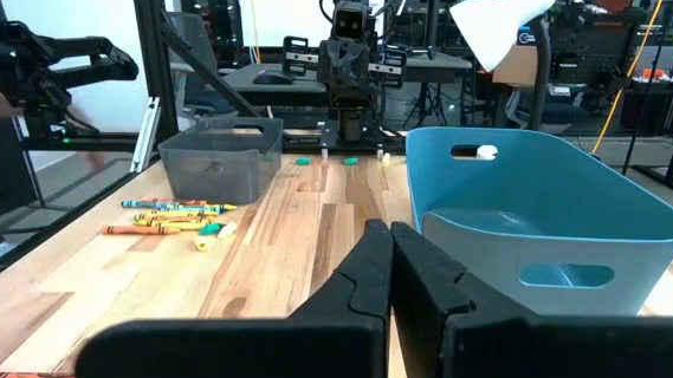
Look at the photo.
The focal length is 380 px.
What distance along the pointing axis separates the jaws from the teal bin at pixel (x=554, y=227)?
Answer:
It's 29.6 centimeters.
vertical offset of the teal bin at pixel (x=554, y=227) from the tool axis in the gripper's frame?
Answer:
It's 15.8 centimeters down.
